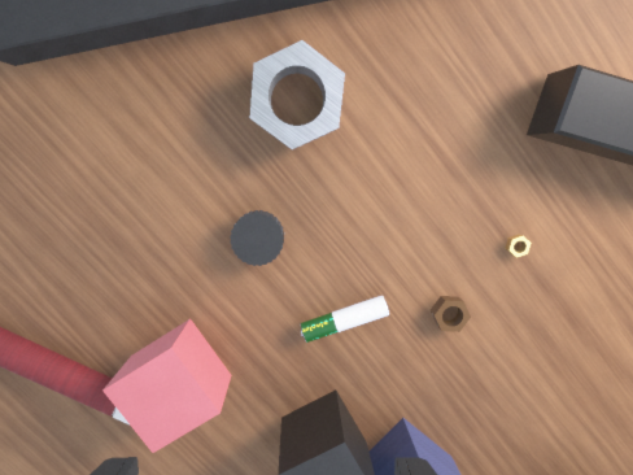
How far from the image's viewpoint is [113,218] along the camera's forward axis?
0.23 metres

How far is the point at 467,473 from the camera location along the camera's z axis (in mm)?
262

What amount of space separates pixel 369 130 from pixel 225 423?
17.0cm

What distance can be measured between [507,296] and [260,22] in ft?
0.59

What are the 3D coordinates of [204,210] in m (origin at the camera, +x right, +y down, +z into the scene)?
(-0.055, -0.013, 0.231)

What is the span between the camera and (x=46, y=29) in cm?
18.9

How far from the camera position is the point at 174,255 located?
9.22 inches

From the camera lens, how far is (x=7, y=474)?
0.25 m

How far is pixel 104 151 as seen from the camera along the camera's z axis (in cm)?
22.4

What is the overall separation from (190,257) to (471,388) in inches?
6.45

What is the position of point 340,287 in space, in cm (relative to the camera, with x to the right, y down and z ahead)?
(1.2, 2.6, 24.0)

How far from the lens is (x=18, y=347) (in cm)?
22.6

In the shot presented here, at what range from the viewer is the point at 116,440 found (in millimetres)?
250

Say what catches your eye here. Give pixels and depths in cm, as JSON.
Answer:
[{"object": "cube", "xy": [383, 467], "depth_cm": 23.6}, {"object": "cap", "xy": [257, 238], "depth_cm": 22.2}, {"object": "block", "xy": [170, 387], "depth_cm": 20.6}, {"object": "battery", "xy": [344, 318], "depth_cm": 23.3}, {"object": "nut", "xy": [454, 322], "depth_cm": 24.1}]
